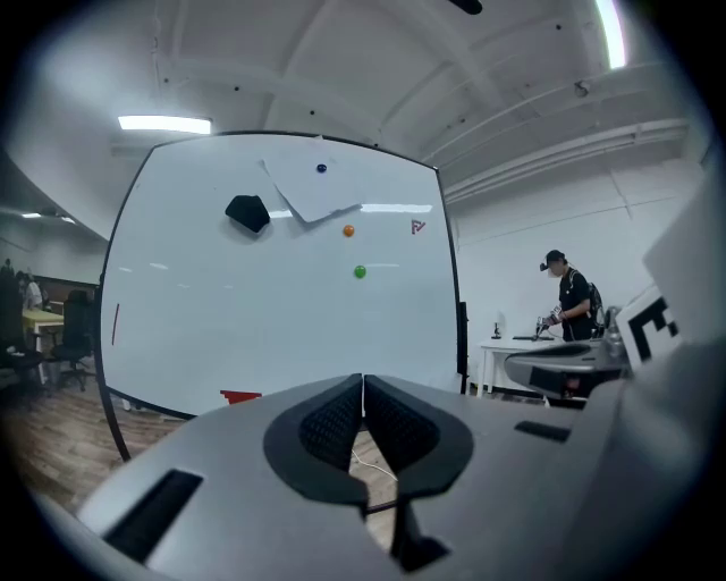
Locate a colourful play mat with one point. not in the image
depth from camera for the black eraser
Roughly is fine. 14 inches
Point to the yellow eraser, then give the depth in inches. no yellow eraser in view
